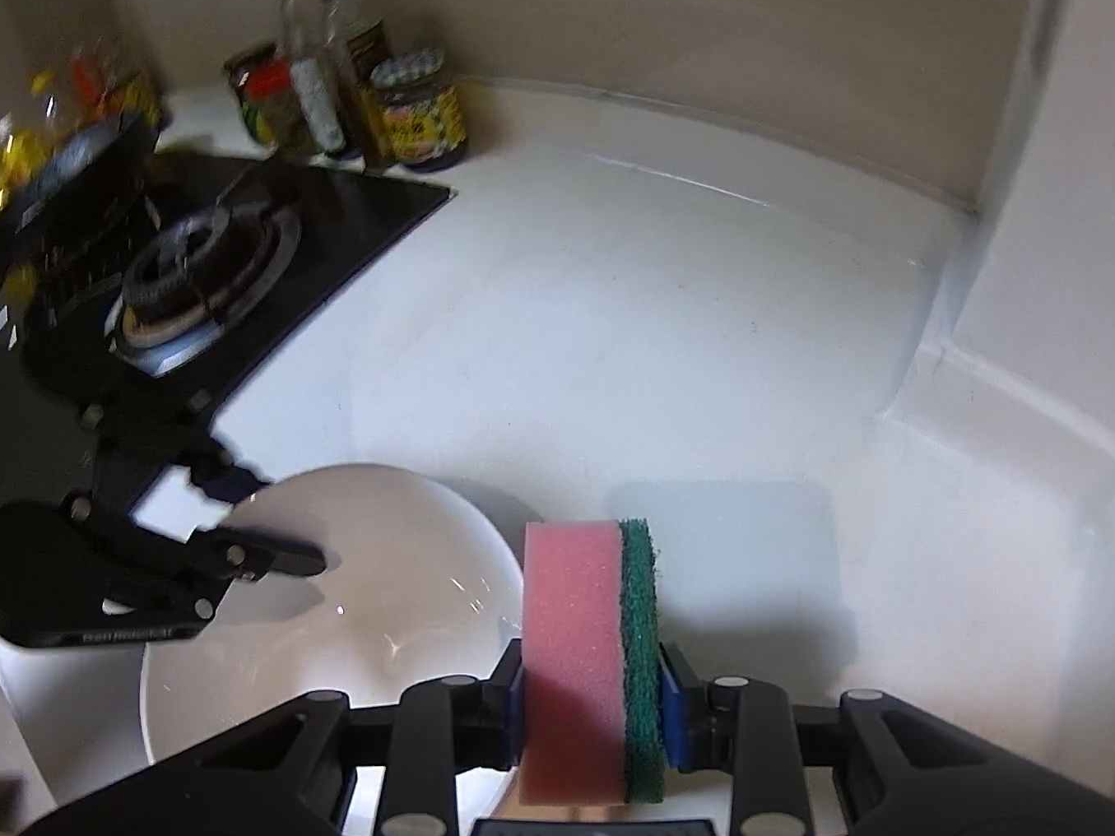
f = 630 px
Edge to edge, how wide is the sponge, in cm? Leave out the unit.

2.8

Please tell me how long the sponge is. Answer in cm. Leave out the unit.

6.1

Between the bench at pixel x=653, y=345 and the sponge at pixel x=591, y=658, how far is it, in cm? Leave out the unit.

22.0

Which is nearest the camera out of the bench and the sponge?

sponge

